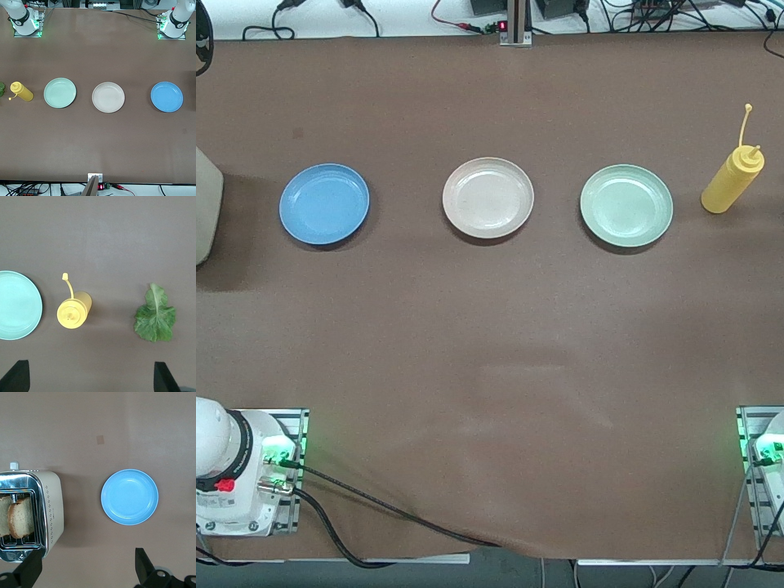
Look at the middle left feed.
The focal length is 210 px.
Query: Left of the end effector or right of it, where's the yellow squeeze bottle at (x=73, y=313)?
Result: left
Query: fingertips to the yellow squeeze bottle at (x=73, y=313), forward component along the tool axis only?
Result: 28.2 centimeters
